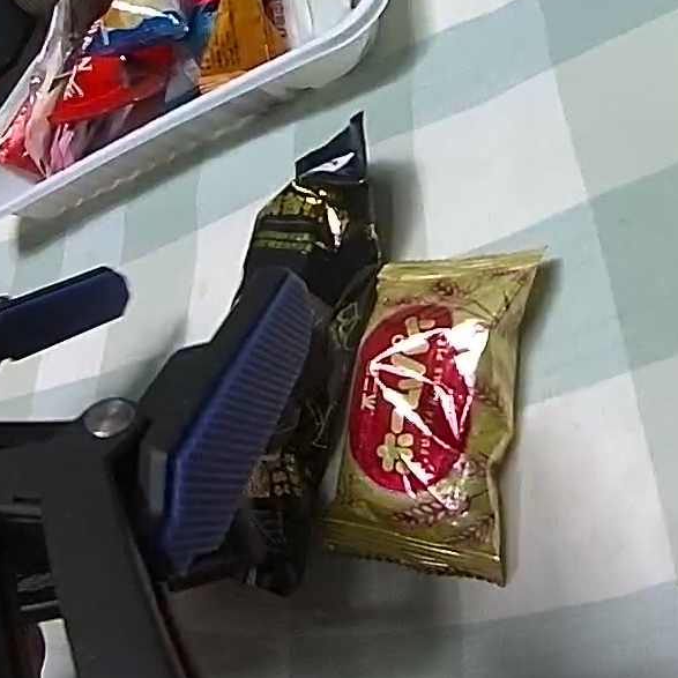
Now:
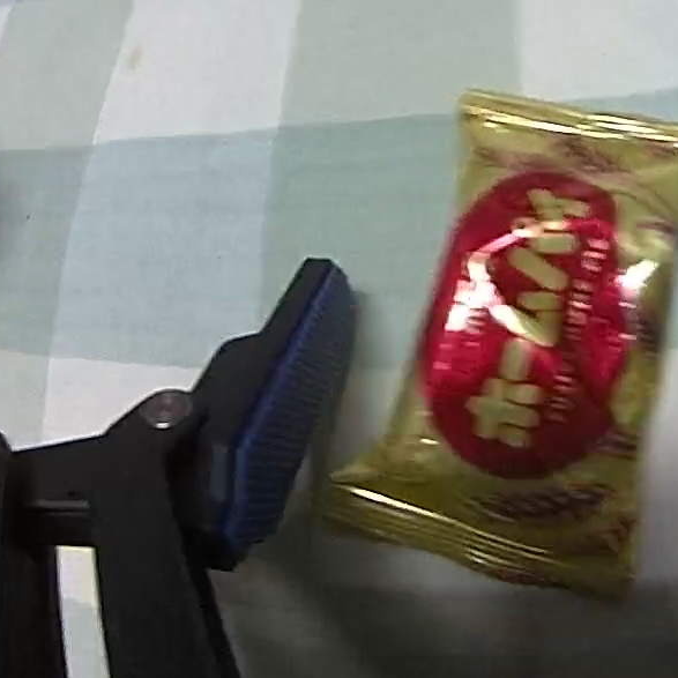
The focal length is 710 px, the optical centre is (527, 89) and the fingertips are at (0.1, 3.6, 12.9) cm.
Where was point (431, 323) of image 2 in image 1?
[353, 408]
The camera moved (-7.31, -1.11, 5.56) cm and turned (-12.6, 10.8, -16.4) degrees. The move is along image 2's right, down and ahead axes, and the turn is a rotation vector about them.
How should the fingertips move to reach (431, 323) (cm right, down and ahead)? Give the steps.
Same point in image 1: (353, 408)
Lens distortion: too large to triangulate
Depth ≈ 10.2 cm
Right of the camera = (x − centre x) × depth ÷ focal length = (431 − 527) × 10.2 ÷ 710 = -1.4 cm
Down from the camera = (y − centre y) × depth ÷ focal length = (323 − 89) × 10.2 ÷ 710 = 3.4 cm
Offset = (right, down, depth) − fingertips = (-1.4, 3.4, 10.2) − (0.1, 3.6, 12.9) = (-1.5, -0.2, -2.7) cm
Between the fingers? maybe
